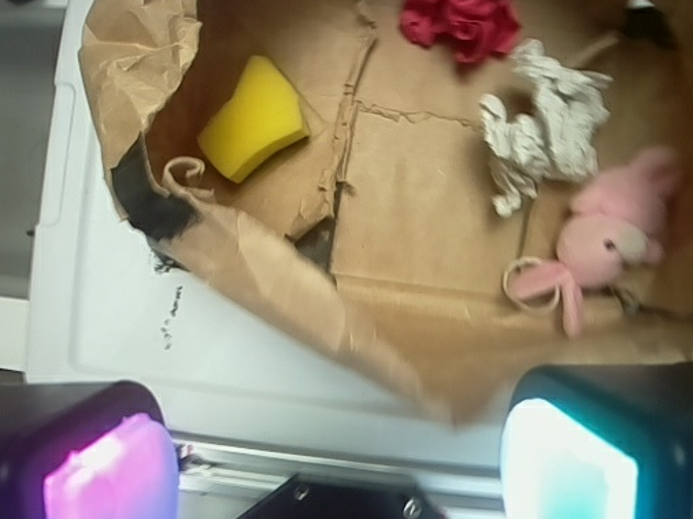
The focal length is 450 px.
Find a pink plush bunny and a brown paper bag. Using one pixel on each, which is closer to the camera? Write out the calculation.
Pink plush bunny: at (611, 233), depth ≈ 20.9 cm
Brown paper bag: at (400, 299), depth ≈ 24.0 cm
Comparison: 20.9 < 24.0
Closer: pink plush bunny
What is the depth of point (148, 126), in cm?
13.1
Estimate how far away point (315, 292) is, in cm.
12.5
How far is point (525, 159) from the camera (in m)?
0.20
